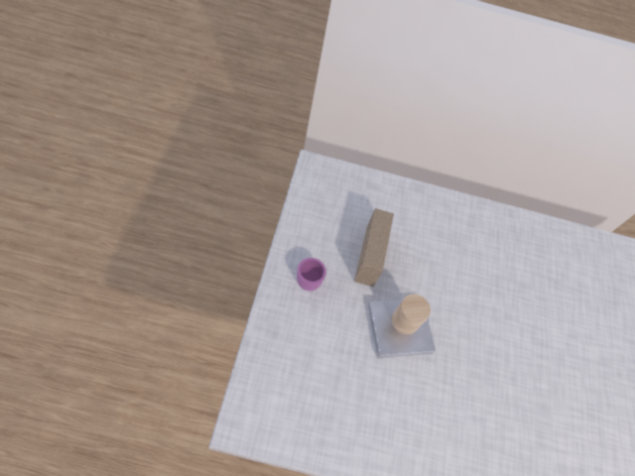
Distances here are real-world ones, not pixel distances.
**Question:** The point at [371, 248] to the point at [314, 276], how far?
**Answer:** 11.2cm.

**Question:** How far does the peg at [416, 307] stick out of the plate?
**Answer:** 5.8cm.

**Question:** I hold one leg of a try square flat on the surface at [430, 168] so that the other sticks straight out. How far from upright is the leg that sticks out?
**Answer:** 90 deg.

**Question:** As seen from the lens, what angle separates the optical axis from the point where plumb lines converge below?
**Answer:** 31 deg.

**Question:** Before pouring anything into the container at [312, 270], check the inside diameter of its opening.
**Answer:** 4.1cm.

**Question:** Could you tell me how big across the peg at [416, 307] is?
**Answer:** 4.7cm.

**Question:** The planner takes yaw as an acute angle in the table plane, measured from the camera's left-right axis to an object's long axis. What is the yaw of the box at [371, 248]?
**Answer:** 76 deg.

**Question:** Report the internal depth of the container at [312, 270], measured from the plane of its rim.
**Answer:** 2.6cm.

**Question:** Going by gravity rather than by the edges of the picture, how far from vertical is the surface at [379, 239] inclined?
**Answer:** 90 deg.

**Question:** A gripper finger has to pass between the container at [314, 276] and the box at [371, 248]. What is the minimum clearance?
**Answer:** 5.5cm.

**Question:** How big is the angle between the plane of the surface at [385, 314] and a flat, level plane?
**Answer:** 0 deg.

